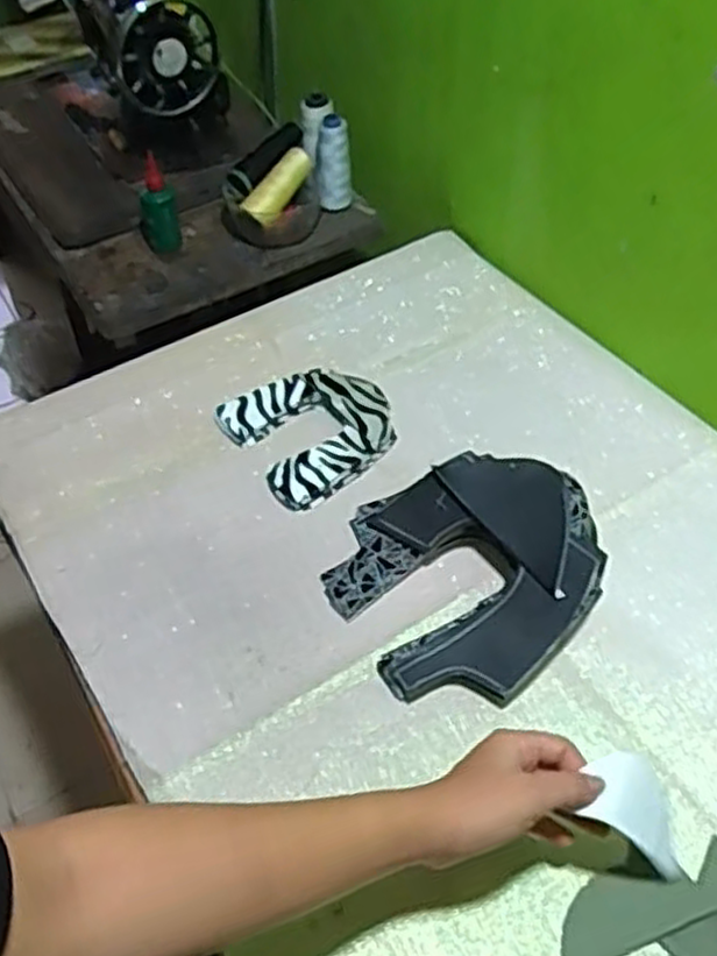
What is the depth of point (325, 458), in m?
0.815
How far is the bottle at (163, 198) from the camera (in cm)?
104.2
